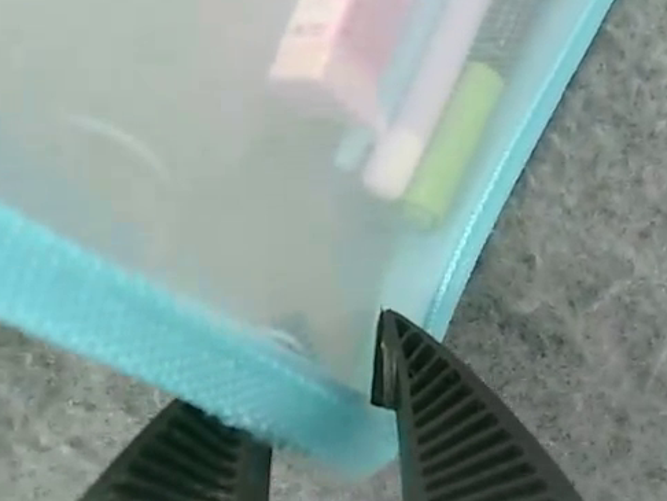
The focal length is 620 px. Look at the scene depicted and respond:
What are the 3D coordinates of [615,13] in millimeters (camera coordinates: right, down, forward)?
(78, -66, 165)

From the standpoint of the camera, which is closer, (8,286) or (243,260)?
(8,286)

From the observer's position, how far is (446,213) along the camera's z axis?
0.153m

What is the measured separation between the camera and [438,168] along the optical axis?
0.153m

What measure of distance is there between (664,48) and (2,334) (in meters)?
0.184

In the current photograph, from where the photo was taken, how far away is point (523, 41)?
15.7 cm

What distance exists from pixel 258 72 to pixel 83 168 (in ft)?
0.148

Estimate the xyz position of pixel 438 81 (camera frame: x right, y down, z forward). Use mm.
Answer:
(26, -43, 154)

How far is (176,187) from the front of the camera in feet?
0.475

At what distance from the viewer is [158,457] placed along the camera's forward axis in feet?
0.292

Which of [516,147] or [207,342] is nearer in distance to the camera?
[207,342]

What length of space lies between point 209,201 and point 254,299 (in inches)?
0.99

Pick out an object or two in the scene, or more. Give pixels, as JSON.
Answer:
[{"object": "zipper band", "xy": [88, 313]}]

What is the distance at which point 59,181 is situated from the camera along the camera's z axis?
0.463ft

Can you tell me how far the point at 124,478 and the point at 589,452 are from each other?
0.122 metres

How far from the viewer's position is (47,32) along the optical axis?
0.471ft

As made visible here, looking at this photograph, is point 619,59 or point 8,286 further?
point 619,59

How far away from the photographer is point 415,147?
153mm
